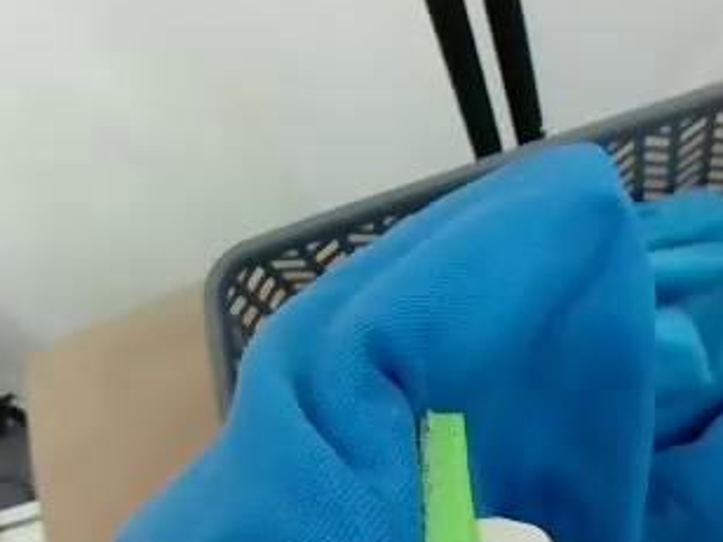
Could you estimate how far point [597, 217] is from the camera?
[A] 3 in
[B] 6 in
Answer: B
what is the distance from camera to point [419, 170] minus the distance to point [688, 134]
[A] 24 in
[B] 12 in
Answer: A
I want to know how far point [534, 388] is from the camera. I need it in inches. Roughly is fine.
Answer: 6 in
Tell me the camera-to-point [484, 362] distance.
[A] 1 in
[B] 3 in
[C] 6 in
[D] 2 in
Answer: C
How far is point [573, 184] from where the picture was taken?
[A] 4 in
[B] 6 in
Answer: B
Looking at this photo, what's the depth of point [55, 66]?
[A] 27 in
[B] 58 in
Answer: A
